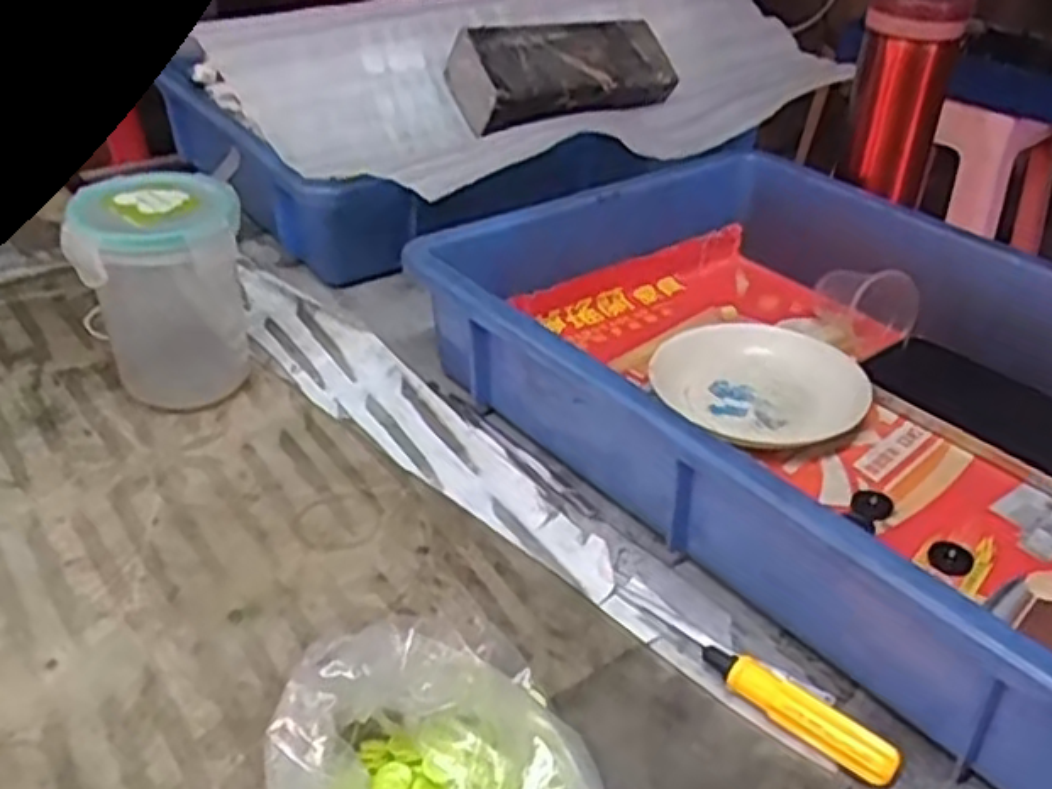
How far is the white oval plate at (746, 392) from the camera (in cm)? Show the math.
Edges: (654, 350), (863, 419)
Physical size parallel to the image plane ≈ 12.2 cm
Apparent size = sqrt((863 - 654)^2 + (419 - 350)^2) = 220 px
Focal length ≈ 990 px
Depth = focal length * physical size / apparent size = 990 * 12.2 / 220 = 54.9 cm
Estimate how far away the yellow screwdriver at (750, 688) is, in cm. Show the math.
Edges: (616, 592), (896, 775)
Physical size parallel to the image plane ≈ 13.3 cm
Apparent size = sqrt((896 - 616)^2 + (775 - 592)^2) = 334 px
Depth = focal length * physical size / apparent size = 990 * 13.3 / 334 = 39.4 cm
